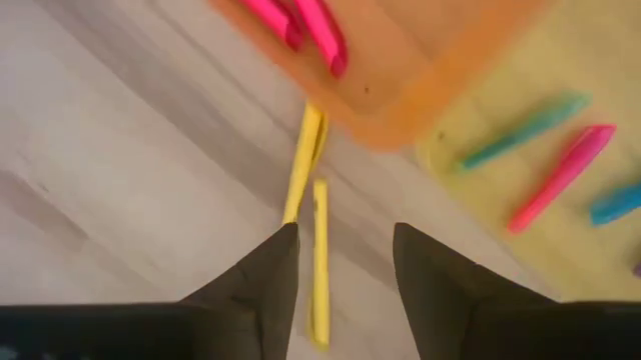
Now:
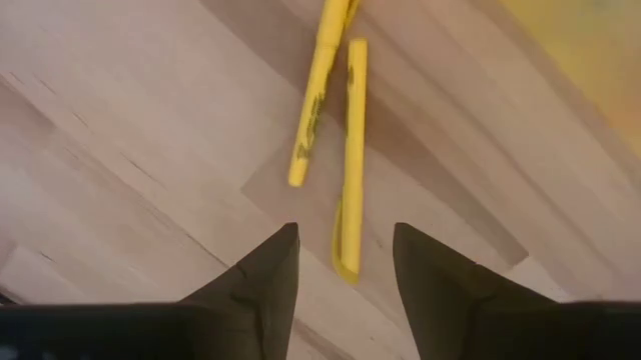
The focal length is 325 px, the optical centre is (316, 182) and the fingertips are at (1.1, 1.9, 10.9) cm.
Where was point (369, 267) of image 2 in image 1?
[336, 339]
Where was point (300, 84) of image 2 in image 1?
[279, 208]
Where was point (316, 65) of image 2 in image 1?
[291, 198]
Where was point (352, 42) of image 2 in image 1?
[315, 183]
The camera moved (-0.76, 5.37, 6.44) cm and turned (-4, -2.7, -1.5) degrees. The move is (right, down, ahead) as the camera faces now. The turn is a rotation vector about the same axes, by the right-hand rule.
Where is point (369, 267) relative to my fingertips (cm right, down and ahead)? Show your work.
Same point in image 1: (336, 339)
Lens distortion: small
With the camera's turn undone = (336, 339) rotated by (4, 2.7, 1.5) degrees = (347, 313)
Shift in y = 313 - 267 = 46 px
Pixels from centre = 313 - 182 = 131 px
Depth = (focal length × move down - pixels from centre × move ahead) / shift = (325 × 5.37 - 131 × 6.44) / 46 = (1745.25 - 843.64) / 46 = 901.61 / 46 = 19.6 cm
Right of the camera = (x - centre x) × depth / focal length = (369 - 316) × 19.6 / 325 = 3.2 cm
Down from the camera = (y - centre y) × depth / focal length = (267 - 182) × 19.6 / 325 = 5.1 cm
Offset = (right, down, depth) - fingertips = (3.2, 5.1, 19.6) - (1.1, 1.9, 10.9) = (2.1, 3.2, 8.7) cm
Would the fingertips close on that exact spot? no
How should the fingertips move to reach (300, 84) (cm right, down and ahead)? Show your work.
Same point in image 1: (279, 208)
Lens distortion: small
With the camera's turn undone = (279, 208) rotated by (4, 2.7, 1.5) degrees = (294, 184)
Shift in y = 184 - 84 = 100 px
Pixels from centre = 184 - 182 = 2 px
Depth = (focal length × move down - pixels from centre × move ahead) / shift = (325 × 5.37 - 2 × 6.44) / 100 = (1745.25 - 12.88) / 100 = 1732.37 / 100 = 17.3 cm
Right of the camera = (x - centre x) × depth / focal length = (300 - 316) × 17.3 / 325 = -0.9 cm
Down from the camera = (y - centre y) × depth / focal length = (84 - 182) × 17.3 / 325 = -5.2 cm
Offset = (right, down, depth) - fingertips = (-0.9, -5.2, 17.3) - (1.1, 1.9, 10.9) = (-2.0, -7.1, 6.4) cm
Would the fingertips close on that exact spot? no
